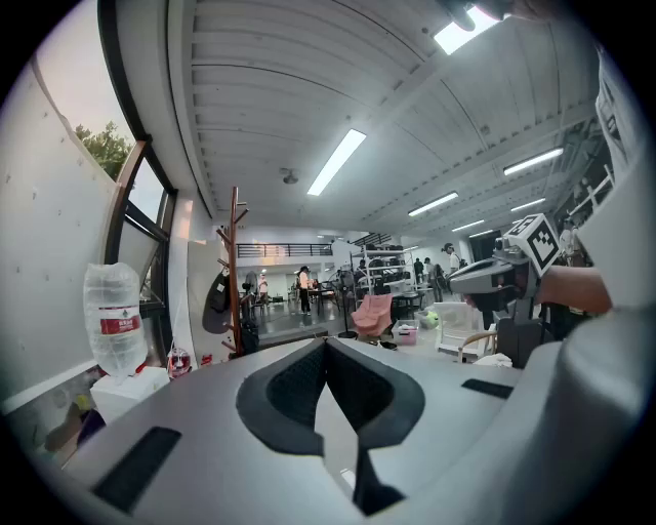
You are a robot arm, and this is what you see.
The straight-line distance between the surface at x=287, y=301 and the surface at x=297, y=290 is 0.45 m.
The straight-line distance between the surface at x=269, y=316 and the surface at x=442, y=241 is 5.90 m.
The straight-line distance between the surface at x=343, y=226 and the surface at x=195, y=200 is 3.24 m.
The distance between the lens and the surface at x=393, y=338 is 2.39 m.
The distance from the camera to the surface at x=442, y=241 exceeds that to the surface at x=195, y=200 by 2.74 m.
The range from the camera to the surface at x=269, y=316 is 4.09 m.
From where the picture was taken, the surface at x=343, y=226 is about 3.99 m away.
